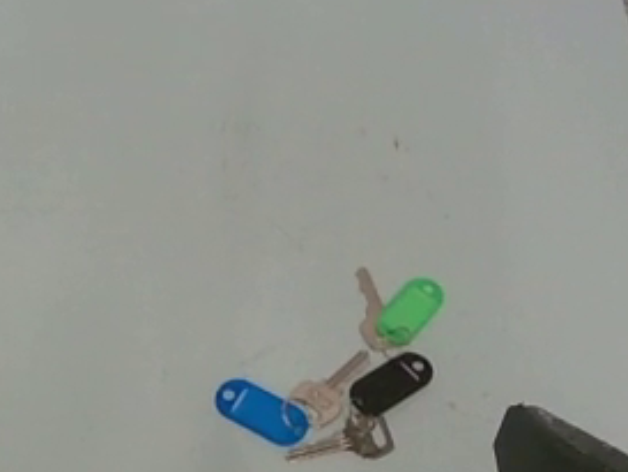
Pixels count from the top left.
Q: Tell me how far into the scene the surface at (249,429) sits, measured from the camera. I need it in millimetres. A rough figure will do. Just the number.
A: 433
Q: does the surface at (249,335) exceed 700 millimeters in distance from the camera
A: No
Q: farther from camera: the surface at (143,254) or the surface at (77,70)?
A: surface at (77,70)
Q: How far back from the lens is the surface at (270,325) (millimetres)? A rough figure will do. Just the number.
A: 473
Q: Estimate depth: the surface at (424,371). I need it in millimetres. A rough figure will do. Just the number.
A: 462
Q: Give me the range from the camera to the surface at (486,394). I need it in millimetres. A rough figure will do. Just the number.
A: 462
